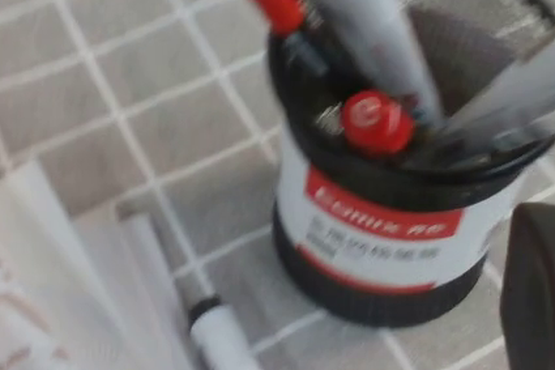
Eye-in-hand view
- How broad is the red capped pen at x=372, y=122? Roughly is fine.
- 2 cm
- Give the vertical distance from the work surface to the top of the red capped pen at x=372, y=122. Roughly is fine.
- 11 cm
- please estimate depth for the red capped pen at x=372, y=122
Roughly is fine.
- 20 cm
